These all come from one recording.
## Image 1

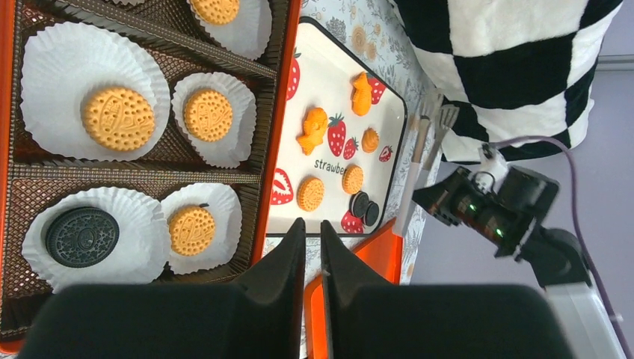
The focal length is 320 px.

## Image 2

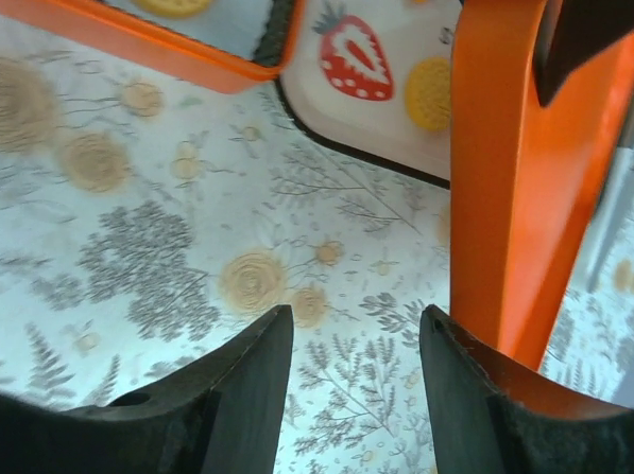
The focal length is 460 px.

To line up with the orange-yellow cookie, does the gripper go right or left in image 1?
left
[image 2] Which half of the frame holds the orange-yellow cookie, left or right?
right
